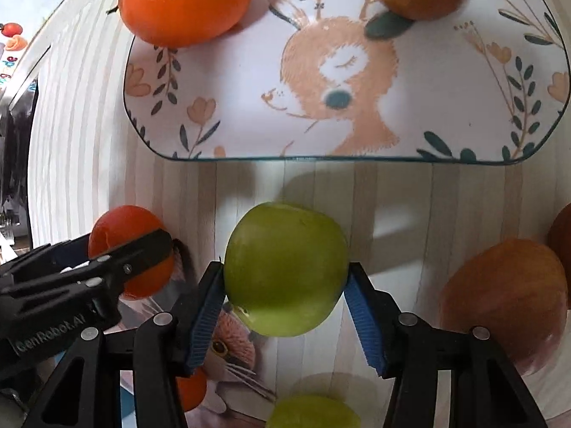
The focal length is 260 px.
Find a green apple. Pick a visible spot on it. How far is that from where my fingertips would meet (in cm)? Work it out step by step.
Where the fingertips would meet: at (286, 273), depth ≈ 12.9 cm
Green apple: at (286, 254), depth ≈ 9.5 cm
Ahead = object depth − fingertip depth = 9.5 − 12.9 = -3.4 cm
Right of the fingertips ≈ 0.0 cm
Down from the fingertips ≈ -1.7 cm
Total distance = √(ahead² + right² + down²) = √((-3.4)² + 0.0² + (-1.7)²) = 3.8 cm
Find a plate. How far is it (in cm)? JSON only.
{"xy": [476, 85], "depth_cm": 9.6}
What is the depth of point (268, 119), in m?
0.132
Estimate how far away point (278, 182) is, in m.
0.144
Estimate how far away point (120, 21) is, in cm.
19.6
